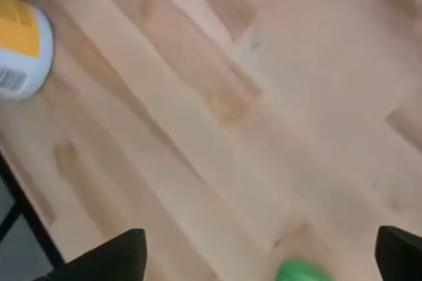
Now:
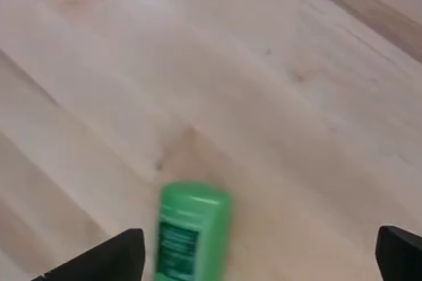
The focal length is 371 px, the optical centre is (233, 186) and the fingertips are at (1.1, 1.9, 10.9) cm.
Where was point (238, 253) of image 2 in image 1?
out of view
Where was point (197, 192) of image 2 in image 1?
[307, 272]
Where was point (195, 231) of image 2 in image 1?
out of view
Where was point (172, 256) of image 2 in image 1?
out of view
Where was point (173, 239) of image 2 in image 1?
out of view
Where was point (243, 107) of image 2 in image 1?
[349, 217]
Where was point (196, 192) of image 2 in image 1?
[306, 271]
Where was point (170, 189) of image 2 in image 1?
[286, 265]
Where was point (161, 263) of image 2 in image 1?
out of view
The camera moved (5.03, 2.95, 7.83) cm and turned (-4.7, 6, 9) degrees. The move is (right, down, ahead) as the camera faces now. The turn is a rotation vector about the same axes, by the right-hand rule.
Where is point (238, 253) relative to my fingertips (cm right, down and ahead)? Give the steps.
Match in image 1: out of view, so can't triangulate
Estimated depth ≈ 20.2 cm
Right of the camera = (x − centre x) × depth ÷ focal length = (238 − 233) × 20.2 ÷ 371 = 0.3 cm
Down from the camera = (y − centre y) × depth ÷ focal length = (253 − 186) × 20.2 ÷ 371 = 3.6 cm
From the fingertips = (right, down, depth) − fingertips = (0.3, 3.6, 20.2) − (1.1, 1.9, 10.9) = (-0.8, 1.7, 9.3) cm
Would the fingertips close on that exact spot? no
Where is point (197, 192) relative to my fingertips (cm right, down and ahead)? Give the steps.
Match in image 1: (307, 272)
Lens distortion: small
Corrected for the turn = (307, 272) rotated by (4.7, -6, -9) degrees = (276, 230)
Parallax in x = 276 − 197 = 79 px
Pixels from centre = 276 − 233 = 43 px
Depth = (focal length × move right − pixels from centre × move ahead) ÷ parallax = (371 × 5.03 − 43 × 7.83) ÷ 79 = (1866.13 − 336.69) ÷ 79 = 1529.44 ÷ 79 = 19.4 cm
Right of the camera = (x − centre x) × depth ÷ focal length = (197 − 233) × 19.4 ÷ 371 = -1.9 cm
Down from the camera = (y − centre y) × depth ÷ focal length = (192 − 186) × 19.4 ÷ 371 = 0.3 cm
From the fingertips = (right, down, depth) − fingertips = (-1.9, 0.3, 19.4) − (1.1, 1.9, 10.9) = (-3.0, -1.6, 8.5) cm
Would the fingertips close on that exact spot? no
